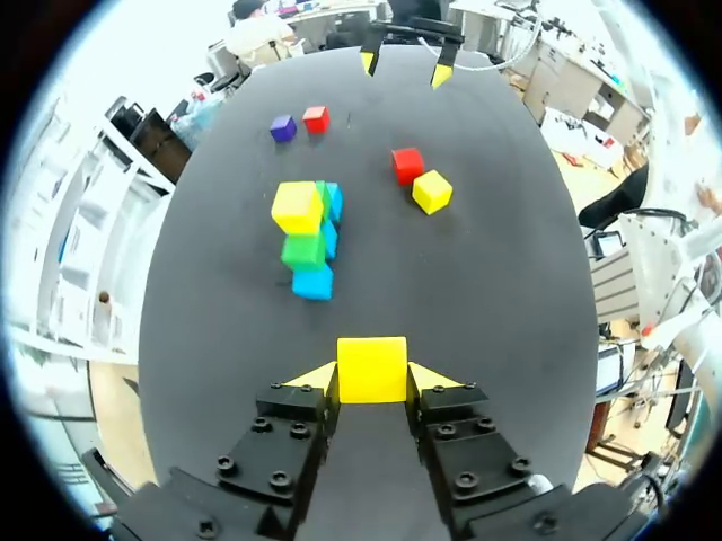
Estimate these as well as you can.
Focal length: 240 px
Operator: dist the yellow cube @ 372,367 to the point at 282,298?
Robot: around 0.176 metres
Operator: dist the point at 220,328 to the point at 557,171?
Robot: around 0.530 metres
Operator: dist the point at 367,253 to the point at 433,182?
Robot: around 0.106 metres
Operator: dist the point at 467,251 to the point at 452,168?
Robot: around 0.118 metres
Operator: Depth to the yellow cube @ 372,367, please.
Robot: around 0.099 metres
Operator: How far does the point at 220,328 lie from the point of view of this shot?
Robot: around 0.241 metres
Operator: Depth estimate for the point at 433,182, please.
Robot: around 0.235 metres
Operator: Does the point at 282,298 lie beyond 0.11 metres of the camera? Reply YES or NO.
Robot: YES
